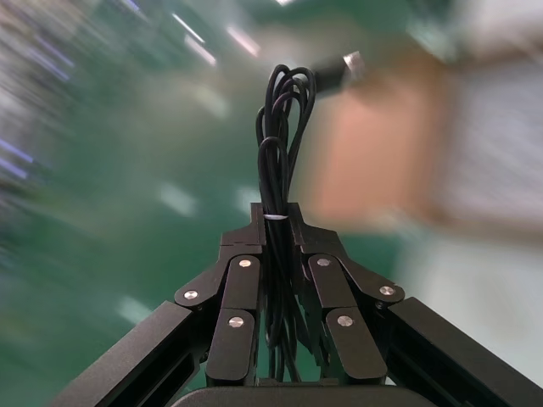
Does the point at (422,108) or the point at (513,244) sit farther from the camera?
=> I'd go with the point at (422,108).
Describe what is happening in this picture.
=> A black robotic gripper is holding a bundled black cable with a metal-tipped connector at one end. The background is blurred by motion, with a shiny green surface, a brownish-orange shape and pale areas on the right.
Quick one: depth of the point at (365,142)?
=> I'd say 55.0 cm.
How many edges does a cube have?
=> Twelve
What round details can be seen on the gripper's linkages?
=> The black linkages are dotted with silver, round screw or pin heads.
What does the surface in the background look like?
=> Shiny and green, with blurred light reflections
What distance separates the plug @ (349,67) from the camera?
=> I'd say 59.6 cm.
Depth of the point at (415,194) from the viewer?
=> Approximately 50.6 cm.
